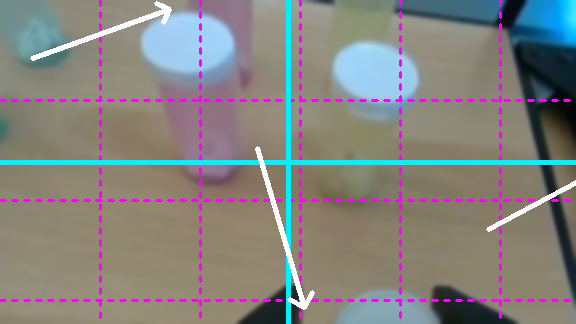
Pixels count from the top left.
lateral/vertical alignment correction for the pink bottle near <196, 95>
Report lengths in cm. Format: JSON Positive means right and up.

{"right_cm": -5.2, "up_cm": 4.7}

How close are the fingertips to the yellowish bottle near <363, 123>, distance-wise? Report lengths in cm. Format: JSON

{"estimate_cm": 5.4}

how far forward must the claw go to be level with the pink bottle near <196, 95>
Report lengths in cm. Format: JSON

{"estimate_cm": 3.9}

